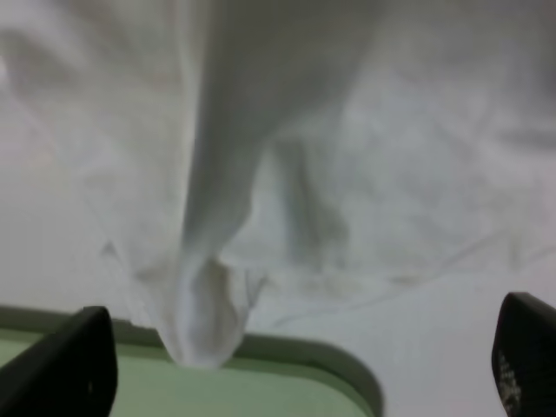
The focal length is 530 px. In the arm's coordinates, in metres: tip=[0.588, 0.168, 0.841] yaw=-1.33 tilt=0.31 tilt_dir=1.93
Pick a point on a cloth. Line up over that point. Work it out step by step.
Cloth: at (304, 156)
Where the gripper would land: (358, 196)
Offset right in the image ≈ -0.021 m
Offset up in the image ≈ 0.015 m
Image right, in the arm's axes = (cos(yaw), sin(yaw)) = (cos(-1.33), sin(-1.33)) = (0.238, -0.971)
Image up, in the arm's axes = (-sin(yaw), cos(yaw)) = (0.971, 0.238)
Move = offset right × image right + offset up × image up = -0.021 × (0.238, -0.971) + 0.015 × (0.971, 0.238) = (0.010, 0.024) m
Target = tip + move = (0.588, 0.168) + (0.010, 0.024) = (0.598, 0.192) m
Distance to move = √(0.010² + 0.024²) = 0.026 m
Lined up before the move (within 0.02 m)? 0.026 ≥ 0.02, so no
